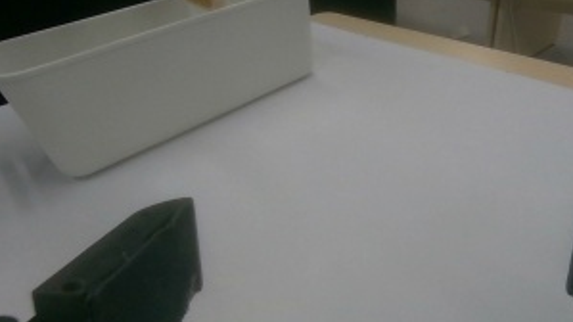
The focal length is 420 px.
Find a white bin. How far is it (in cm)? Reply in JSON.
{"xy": [117, 77], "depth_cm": 31.9}
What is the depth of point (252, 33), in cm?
38.1
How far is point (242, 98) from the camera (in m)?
0.407
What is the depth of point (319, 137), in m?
0.360
